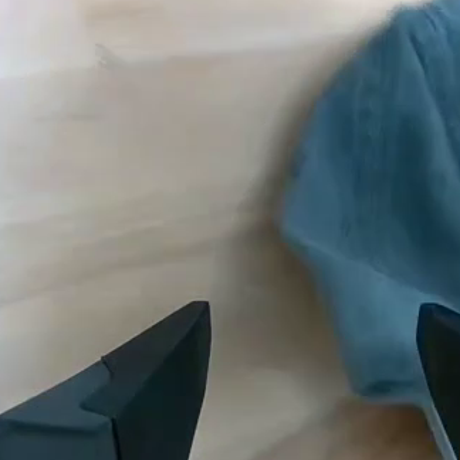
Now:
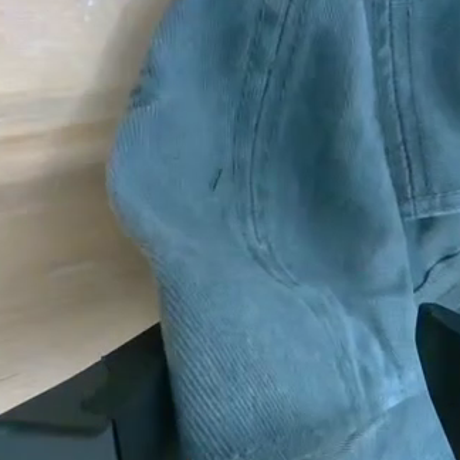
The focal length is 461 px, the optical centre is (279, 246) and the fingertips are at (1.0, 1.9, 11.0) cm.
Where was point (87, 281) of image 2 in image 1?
[267, 299]
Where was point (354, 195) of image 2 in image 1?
[449, 229]
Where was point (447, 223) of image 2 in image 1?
out of view
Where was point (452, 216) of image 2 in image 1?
out of view
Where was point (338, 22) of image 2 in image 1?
[418, 110]
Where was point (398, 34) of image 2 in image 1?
out of view
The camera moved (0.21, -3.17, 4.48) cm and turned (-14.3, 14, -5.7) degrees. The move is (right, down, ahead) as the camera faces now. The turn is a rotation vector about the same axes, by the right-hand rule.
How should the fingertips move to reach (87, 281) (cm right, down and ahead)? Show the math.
Same point in image 1: (267, 299)
Lens distortion: small
With the camera's turn undone = (267, 299) rotated by (14.3, -14, 5.7) degrees = (151, 175)
Shift in y = 175 − 281 = -106 px
Pixels from centre = 175 − 246 = -71 px
Depth = (focal length × move down − pixels from centre × move ahead) ÷ shift = (461 × (-3.17) − (-71) × 4.48) ÷ (-106) = (-1461.37 − (-318.08)) ÷ (-106) = -1143.29 ÷ (-106) = 10.8 cm
Right of the camera = (x − centre x) × depth ÷ focal length = (87 − 279) × 10.8 ÷ 461 = -4.5 cm
Down from the camera = (y − centre y) × depth ÷ focal length = (281 − 246) × 10.8 ÷ 461 = 0.8 cm
Offset = (right, down, depth) − fingertips = (-4.5, 0.8, 10.8) − (1.0, 1.9, 11.0) = (-5.5, -1.1, -0.2) cm
Is that point where the fingertips would close? no
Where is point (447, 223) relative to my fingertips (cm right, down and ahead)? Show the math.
Same point in image 1: out of view, so can't triangulate
Depth by eye ≈ 15.4 cm
Right of the camera = (x − centre x) × depth ÷ focal length = (447 − 279) × 15.4 ÷ 461 = 5.6 cm
Down from the camera = (y − centre y) × depth ÷ focal length = (223 − 246) × 15.4 ÷ 461 = -0.8 cm
Offset = (right, down, depth) − fingertips = (5.6, -0.8, 15.4) − (1.0, 1.9, 11.0) = (4.6, -2.7, 4.4) cm
Is that point where the fingertips would close? no
